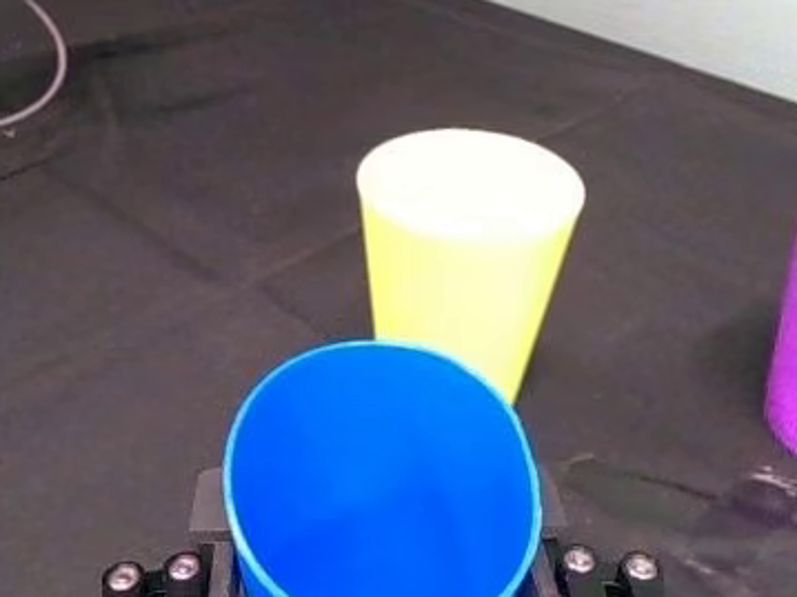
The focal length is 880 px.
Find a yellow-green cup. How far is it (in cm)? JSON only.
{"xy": [469, 209], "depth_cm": 27.9}
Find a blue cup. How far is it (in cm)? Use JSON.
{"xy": [380, 464], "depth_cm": 18.4}
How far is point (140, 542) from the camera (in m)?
0.243
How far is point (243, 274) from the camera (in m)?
0.351
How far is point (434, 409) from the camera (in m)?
0.176
